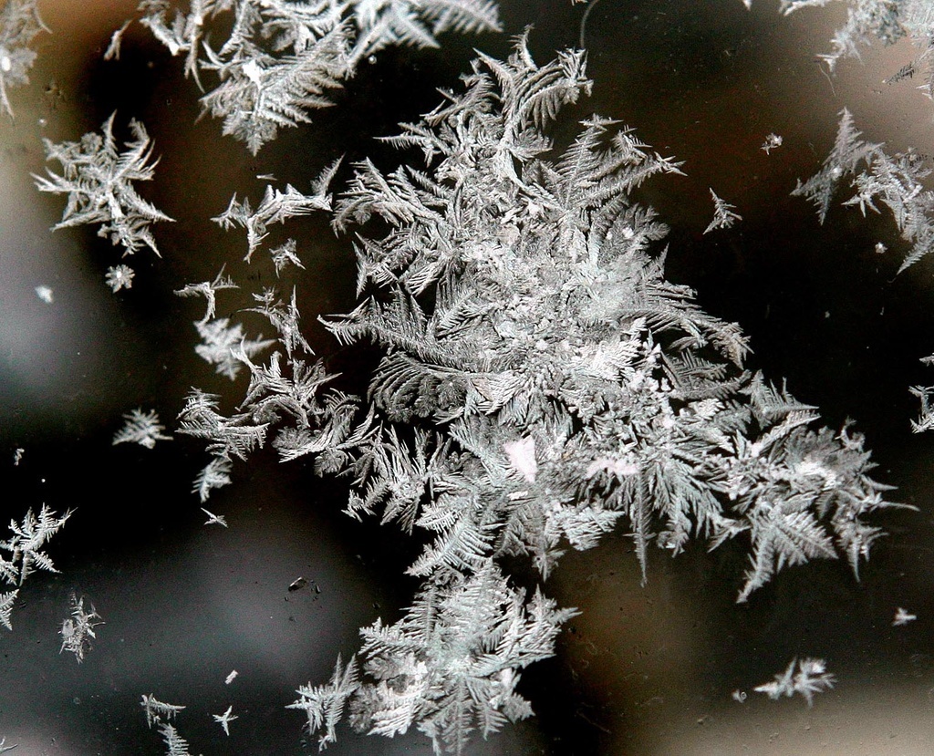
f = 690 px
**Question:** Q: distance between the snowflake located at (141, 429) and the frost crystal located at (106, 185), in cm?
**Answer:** 2.1cm.

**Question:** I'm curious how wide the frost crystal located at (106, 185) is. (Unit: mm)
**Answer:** 12mm.

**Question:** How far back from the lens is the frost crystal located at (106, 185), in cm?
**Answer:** 5.8cm.

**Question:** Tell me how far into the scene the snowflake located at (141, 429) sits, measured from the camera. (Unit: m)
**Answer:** 0.059m.

